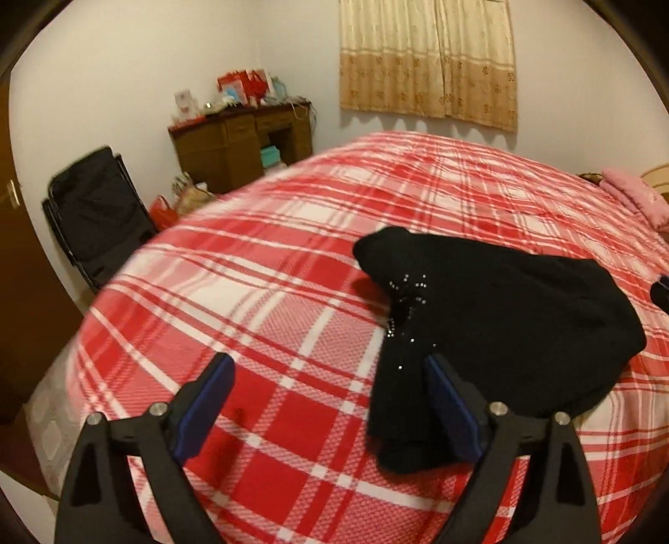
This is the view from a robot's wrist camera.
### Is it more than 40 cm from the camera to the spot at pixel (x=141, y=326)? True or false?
false

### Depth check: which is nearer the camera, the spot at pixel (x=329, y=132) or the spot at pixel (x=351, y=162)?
the spot at pixel (x=351, y=162)

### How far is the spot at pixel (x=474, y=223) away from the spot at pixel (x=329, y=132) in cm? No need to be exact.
230 cm

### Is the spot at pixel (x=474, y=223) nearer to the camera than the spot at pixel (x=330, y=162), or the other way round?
the spot at pixel (x=474, y=223)

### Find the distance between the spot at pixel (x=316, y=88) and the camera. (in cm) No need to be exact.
189 cm

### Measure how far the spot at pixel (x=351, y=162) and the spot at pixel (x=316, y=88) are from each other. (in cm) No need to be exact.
215 cm

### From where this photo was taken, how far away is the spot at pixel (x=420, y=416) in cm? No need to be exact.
10 cm

